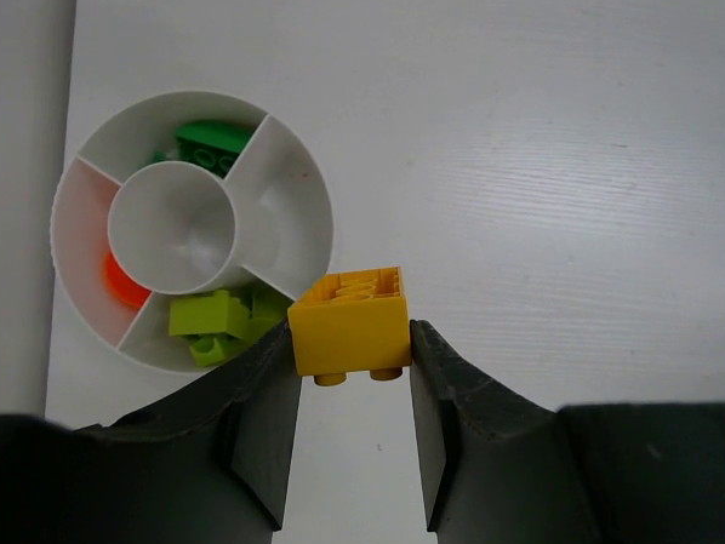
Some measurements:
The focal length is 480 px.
In this image, the depth of point <160, 5> is roughly 0.341 metres.
Between point <182, 358> and point <369, 204>, the object deeper in the scene is point <369, 204>.
From the lens, point <504, 200> is about 0.334 metres away.
From the lens, point <524, 170> is about 0.333 metres away.
Measured from the camera, point <39, 18> is 0.344 metres away.
